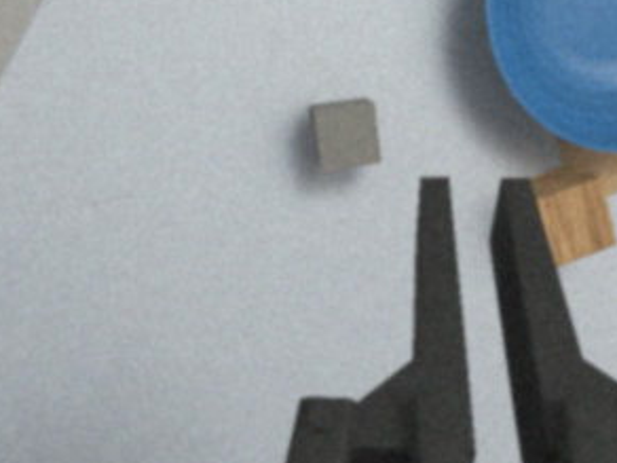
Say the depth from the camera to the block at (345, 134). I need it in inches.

Its depth is about 15.6 in.

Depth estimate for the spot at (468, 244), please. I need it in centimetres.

Maybe 46.1 cm.

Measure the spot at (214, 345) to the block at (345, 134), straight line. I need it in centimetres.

The distance is about 16.9 cm.

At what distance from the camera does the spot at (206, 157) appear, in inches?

Around 16.9 in.

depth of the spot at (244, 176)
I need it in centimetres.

Maybe 43.5 cm.

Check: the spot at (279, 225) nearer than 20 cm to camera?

No.

